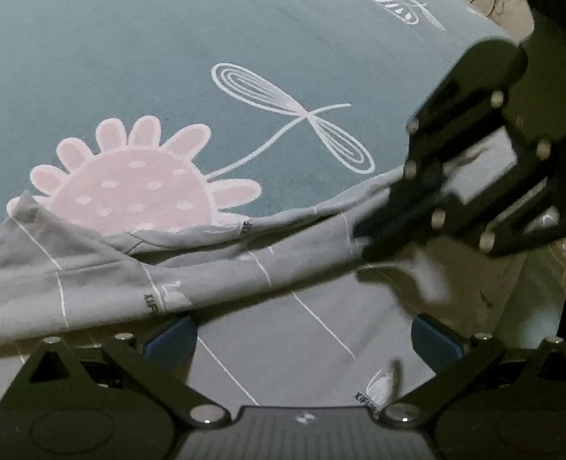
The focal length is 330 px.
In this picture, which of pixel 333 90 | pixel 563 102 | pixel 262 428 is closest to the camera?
pixel 262 428

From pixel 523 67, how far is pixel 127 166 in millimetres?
230

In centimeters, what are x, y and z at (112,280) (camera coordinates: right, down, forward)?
(-8.1, 2.3, 14.1)

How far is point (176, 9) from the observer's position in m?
0.262

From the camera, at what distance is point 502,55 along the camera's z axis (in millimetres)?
138

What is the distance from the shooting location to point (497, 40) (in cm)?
14.2

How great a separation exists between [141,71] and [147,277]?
0.521 ft

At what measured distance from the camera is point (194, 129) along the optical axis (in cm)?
20.0

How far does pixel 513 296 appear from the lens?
0.222m

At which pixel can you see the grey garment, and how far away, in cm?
(219, 267), 16.0 cm

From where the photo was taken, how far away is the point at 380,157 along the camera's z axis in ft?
0.780

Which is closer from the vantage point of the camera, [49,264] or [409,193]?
[49,264]

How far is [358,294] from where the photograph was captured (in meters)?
0.180

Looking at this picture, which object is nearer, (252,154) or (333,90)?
(252,154)

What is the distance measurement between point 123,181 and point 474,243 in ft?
0.607

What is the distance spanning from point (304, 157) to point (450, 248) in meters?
0.123

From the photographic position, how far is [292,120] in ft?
0.749

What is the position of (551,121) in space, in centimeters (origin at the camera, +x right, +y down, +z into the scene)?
(12.8, -5.4, 11.5)
